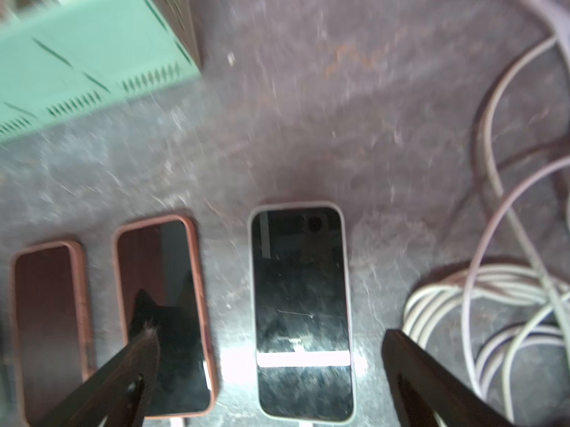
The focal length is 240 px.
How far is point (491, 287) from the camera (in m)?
0.16
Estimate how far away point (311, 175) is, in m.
0.20
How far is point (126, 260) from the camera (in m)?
0.21
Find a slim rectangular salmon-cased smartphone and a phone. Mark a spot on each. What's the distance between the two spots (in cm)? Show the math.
Slim rectangular salmon-cased smartphone: at (51, 319), depth ≈ 22.4 cm
Phone: at (298, 255), depth ≈ 19.0 cm
Difference in the image plane ≈ 23.5 cm
Depth difference = 22.4 − 19.0 = 3.4 cm
Total distance = √(difference in the image plane² + depth difference²) = √(23.5² + 3.4²) = 23.7 cm
